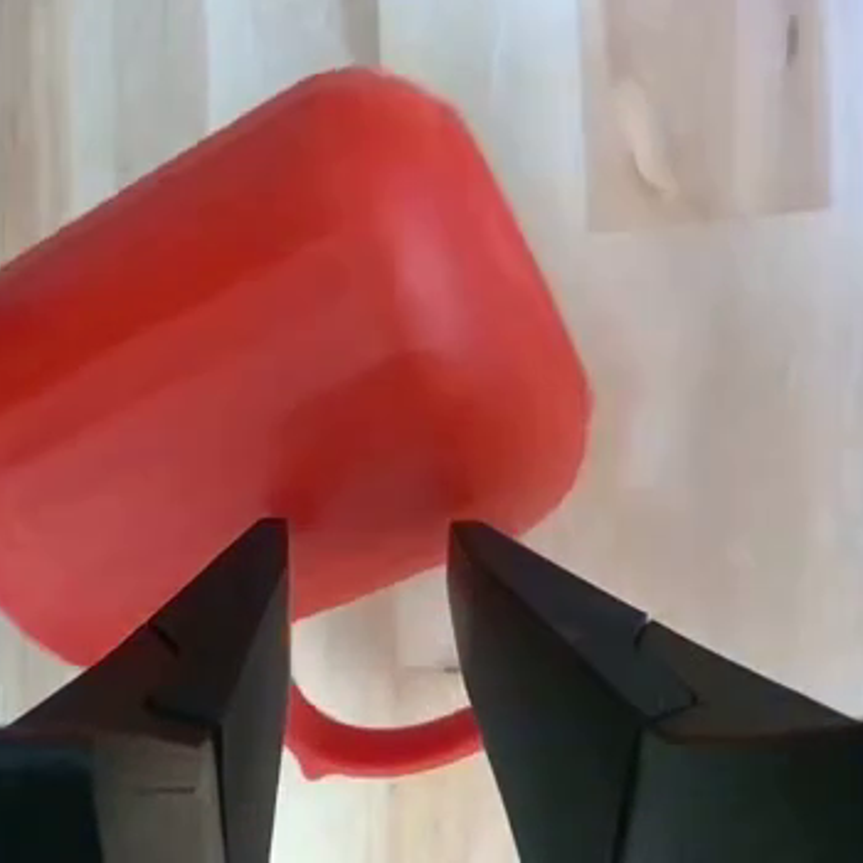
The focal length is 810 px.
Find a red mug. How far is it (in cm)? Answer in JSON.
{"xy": [269, 346], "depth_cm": 10.3}
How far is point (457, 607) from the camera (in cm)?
10.4
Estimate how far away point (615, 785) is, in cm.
6.5
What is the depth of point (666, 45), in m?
0.159
